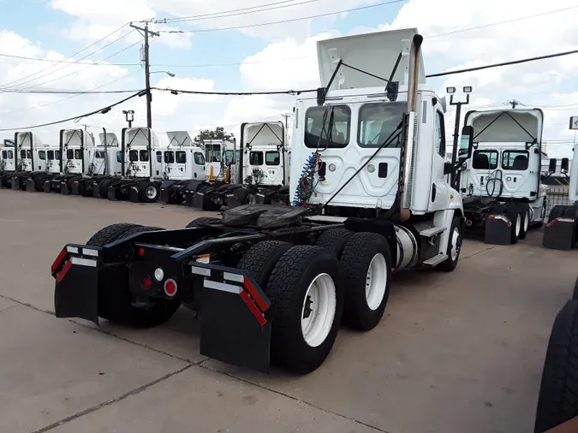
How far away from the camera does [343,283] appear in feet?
14.1

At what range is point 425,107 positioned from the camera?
590 centimetres

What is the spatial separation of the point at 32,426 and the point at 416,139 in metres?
4.88

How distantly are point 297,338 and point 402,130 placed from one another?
3260 mm

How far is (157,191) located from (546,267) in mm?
17151

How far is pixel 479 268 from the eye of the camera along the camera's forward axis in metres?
8.27

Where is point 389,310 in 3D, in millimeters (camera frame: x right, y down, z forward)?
(1198, 1121, 5641)

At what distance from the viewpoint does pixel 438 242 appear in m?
7.04

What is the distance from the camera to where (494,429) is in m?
3.10

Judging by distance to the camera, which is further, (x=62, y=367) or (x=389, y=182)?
(x=389, y=182)

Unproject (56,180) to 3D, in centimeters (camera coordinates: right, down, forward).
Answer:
(-1262, -197, 2556)

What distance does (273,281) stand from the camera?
364cm

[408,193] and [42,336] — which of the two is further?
[408,193]

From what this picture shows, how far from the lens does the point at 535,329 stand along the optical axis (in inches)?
200

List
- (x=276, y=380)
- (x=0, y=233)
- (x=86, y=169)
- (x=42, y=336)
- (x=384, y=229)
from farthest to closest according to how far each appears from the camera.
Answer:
1. (x=86, y=169)
2. (x=0, y=233)
3. (x=384, y=229)
4. (x=42, y=336)
5. (x=276, y=380)

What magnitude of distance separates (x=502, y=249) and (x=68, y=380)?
9386mm

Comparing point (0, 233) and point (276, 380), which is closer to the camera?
point (276, 380)

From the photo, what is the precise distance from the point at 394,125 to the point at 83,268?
160 inches

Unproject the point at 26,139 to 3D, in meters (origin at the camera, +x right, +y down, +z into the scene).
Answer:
(-16.82, -4.90, 30.19)

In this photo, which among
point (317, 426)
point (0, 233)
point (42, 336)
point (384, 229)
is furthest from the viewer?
point (0, 233)

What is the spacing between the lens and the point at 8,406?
126 inches

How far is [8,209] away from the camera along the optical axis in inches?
652

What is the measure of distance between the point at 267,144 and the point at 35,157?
60.2ft
